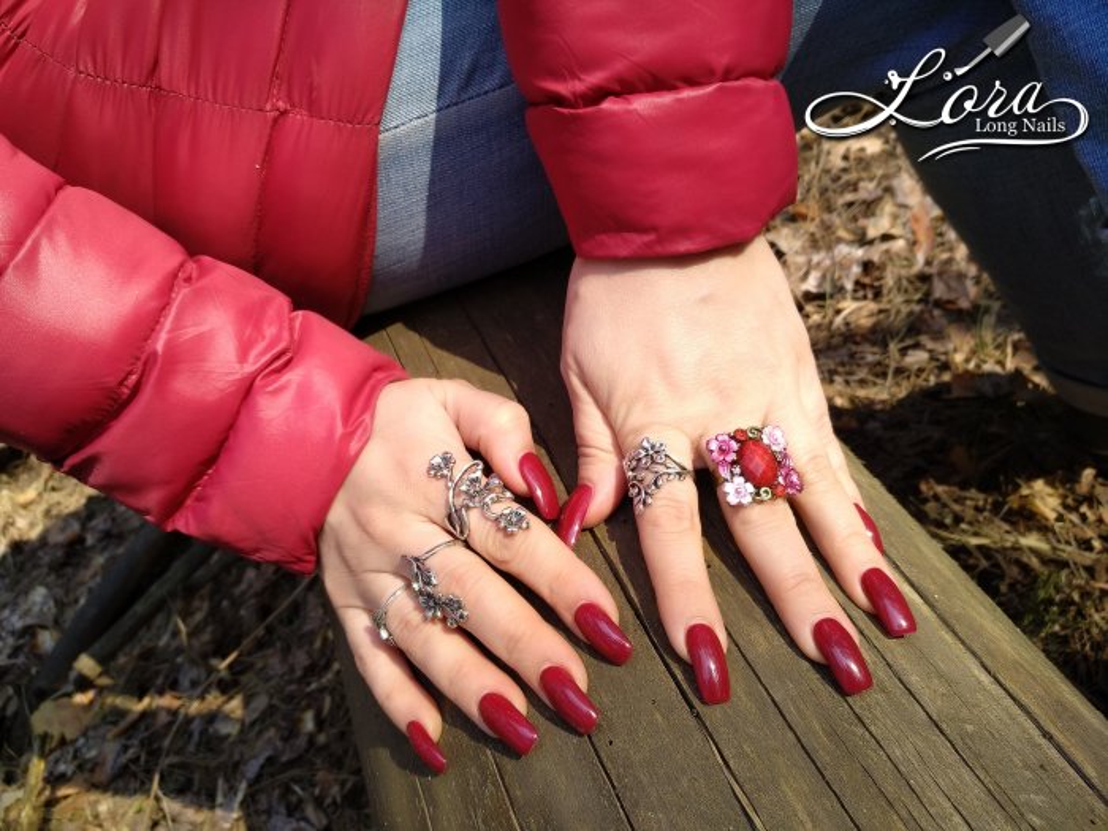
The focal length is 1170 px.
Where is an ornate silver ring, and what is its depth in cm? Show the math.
Position in the image: (475, 496)
Edges: (428, 462), (526, 529)
Apparent span = sqrt((526 - 428)^2 + (529 - 462)^2) = 119 px
Actual span: about 4.5 cm
Depth = focal length * actual span / apparent span = 1170 * 4.5 / 119 = 44.2 cm
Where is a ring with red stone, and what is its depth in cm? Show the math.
Position in the image: (754, 464)
Edges: (705, 442), (803, 489)
Apparent span = sqrt((803 - 705)^2 + (489 - 442)^2) = 109 px
Actual span: about 4.1 cm
Depth = focal length * actual span / apparent span = 1170 * 4.1 / 109 = 44.0 cm
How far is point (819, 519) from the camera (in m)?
0.441
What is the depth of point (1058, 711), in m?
0.405
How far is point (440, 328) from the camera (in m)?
0.563
